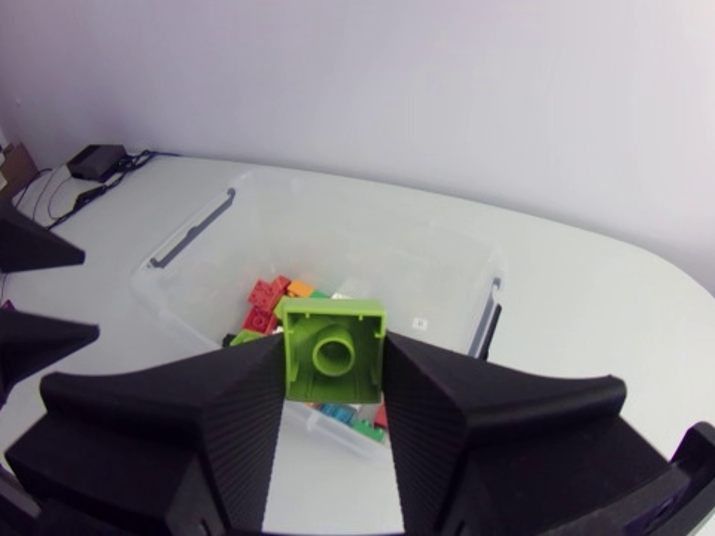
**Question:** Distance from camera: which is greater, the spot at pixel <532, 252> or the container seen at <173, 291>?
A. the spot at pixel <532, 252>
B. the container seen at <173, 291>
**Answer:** A

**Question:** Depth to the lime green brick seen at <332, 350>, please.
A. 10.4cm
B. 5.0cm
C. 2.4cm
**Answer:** A

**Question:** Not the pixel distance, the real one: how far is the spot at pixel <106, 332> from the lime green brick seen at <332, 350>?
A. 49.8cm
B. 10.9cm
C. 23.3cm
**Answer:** A

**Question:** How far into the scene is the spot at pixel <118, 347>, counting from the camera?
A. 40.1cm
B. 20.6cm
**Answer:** A

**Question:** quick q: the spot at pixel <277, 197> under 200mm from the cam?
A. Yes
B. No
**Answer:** B

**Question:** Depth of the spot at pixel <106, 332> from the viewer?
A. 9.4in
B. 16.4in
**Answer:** B

